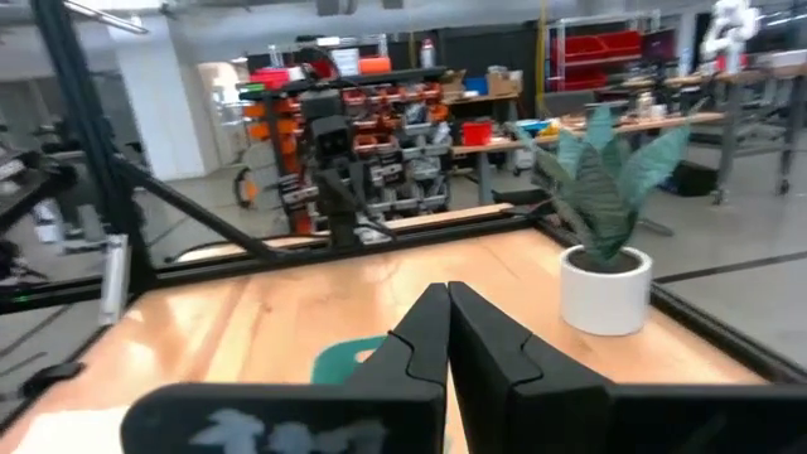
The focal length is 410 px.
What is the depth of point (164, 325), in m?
0.579
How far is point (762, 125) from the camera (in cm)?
347.6
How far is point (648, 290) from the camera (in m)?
0.450
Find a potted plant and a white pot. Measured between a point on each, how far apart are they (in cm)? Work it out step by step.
Potted plant: at (598, 178), depth ≈ 38.2 cm
White pot: at (603, 298), depth ≈ 43.4 cm
Difference across the image ≈ 12.5 cm
Depth difference = 43.4 - 38.2 = 5.2 cm
Total distance = √(difference across the image² + depth difference²) = √(12.5² + 5.2²) = 13.5 cm
